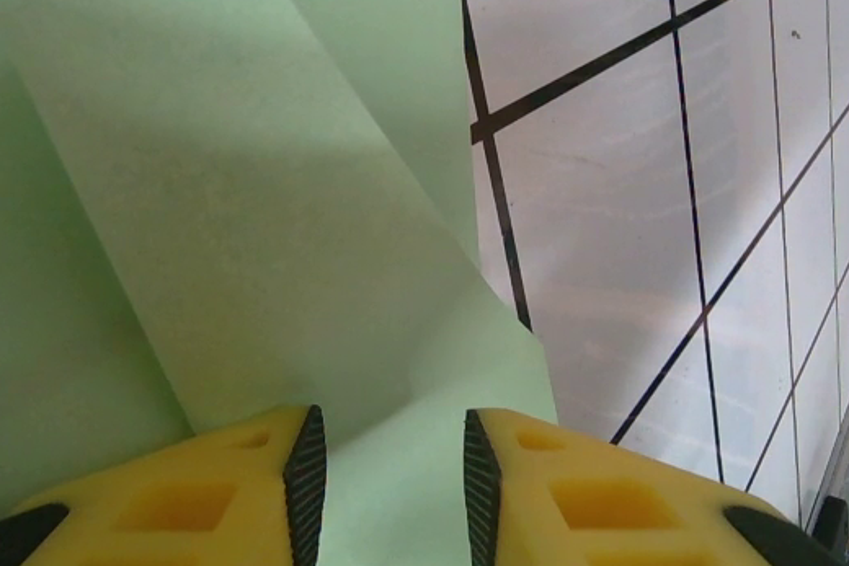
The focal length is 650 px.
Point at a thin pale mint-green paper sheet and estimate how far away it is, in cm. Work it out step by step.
Location: (291, 269)
Endpoints: (158, 357), (412, 176)
Apparent size = √((412 - 158)² + (357 - 176)²) = 312 px
Actual size ≈ 4.5 cm
Depth = focal length · actual size / apparent size = 650 · 4.5 / 312 = 9.4 cm
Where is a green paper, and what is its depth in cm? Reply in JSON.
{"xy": [15, 380], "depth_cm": 7.1}
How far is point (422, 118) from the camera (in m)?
0.115
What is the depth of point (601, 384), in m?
0.171
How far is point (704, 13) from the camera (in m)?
0.210
